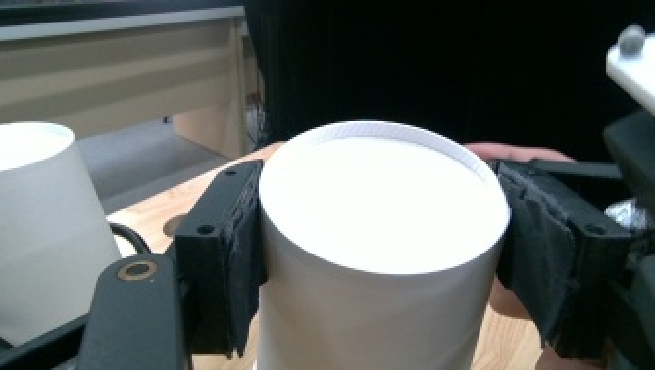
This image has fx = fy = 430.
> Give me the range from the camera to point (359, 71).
around 49.8 inches
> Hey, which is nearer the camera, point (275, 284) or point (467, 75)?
point (275, 284)
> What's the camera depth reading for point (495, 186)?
around 3.9 inches
